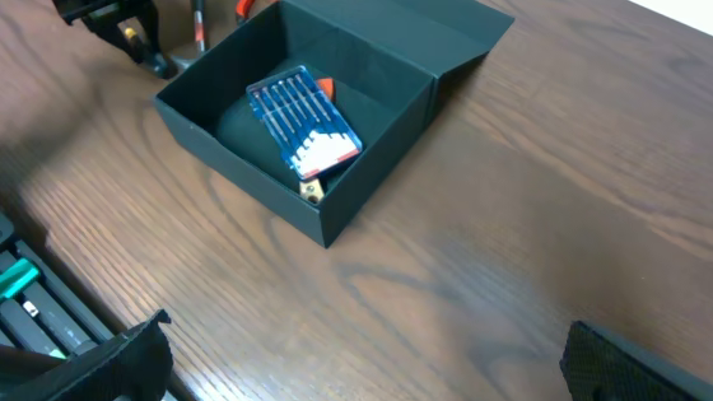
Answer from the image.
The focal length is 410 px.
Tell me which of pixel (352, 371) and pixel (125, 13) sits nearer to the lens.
pixel (352, 371)

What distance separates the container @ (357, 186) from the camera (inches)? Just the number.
14.5

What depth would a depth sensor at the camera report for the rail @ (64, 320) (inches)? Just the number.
13.3

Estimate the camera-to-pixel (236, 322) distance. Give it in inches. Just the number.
14.1

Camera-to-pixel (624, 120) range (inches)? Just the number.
18.7

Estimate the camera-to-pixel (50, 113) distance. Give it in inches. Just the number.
18.4

